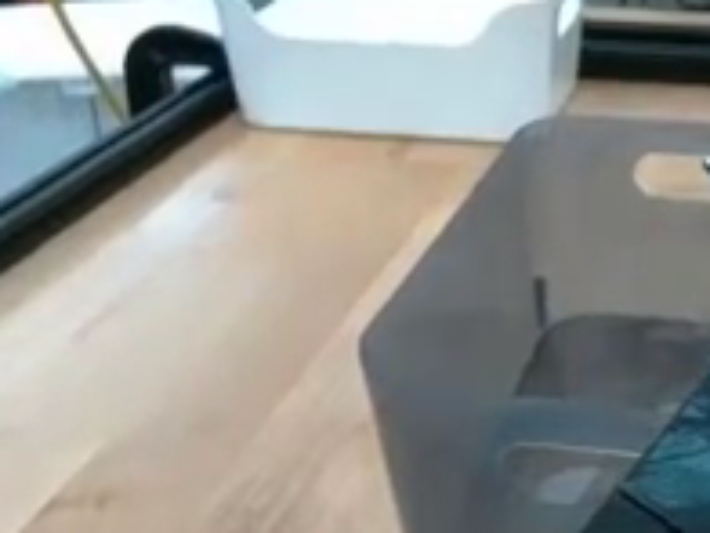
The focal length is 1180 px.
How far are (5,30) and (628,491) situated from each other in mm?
1892

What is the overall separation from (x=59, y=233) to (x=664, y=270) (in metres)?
0.289

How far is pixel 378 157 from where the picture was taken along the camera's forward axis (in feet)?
2.119

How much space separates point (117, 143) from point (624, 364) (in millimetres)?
323

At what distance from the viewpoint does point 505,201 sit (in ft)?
1.323

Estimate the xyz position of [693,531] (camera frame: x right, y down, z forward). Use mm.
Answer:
(20, 16, 68)

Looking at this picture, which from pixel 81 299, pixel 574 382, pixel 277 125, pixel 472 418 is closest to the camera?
pixel 472 418

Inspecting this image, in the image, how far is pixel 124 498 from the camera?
39.9 centimetres

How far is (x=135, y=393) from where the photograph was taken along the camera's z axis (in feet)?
1.494

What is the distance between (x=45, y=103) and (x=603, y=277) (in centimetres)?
139.8

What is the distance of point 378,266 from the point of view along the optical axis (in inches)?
20.94

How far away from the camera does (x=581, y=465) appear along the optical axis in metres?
0.275

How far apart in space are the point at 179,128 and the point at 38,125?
1.128 meters

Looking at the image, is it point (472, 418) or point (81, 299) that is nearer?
point (472, 418)

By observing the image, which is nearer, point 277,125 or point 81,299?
point 81,299

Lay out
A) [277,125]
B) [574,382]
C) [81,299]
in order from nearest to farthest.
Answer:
[574,382] < [81,299] < [277,125]

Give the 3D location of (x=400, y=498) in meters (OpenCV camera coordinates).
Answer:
(0.013, 0.059, 0.308)

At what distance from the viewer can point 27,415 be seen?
45.1 centimetres

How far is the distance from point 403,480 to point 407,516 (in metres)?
0.013

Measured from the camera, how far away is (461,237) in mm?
366

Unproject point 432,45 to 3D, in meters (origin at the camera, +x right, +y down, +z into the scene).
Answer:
(0.042, -0.117, 0.630)

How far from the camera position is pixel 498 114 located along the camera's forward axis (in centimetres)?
64.1
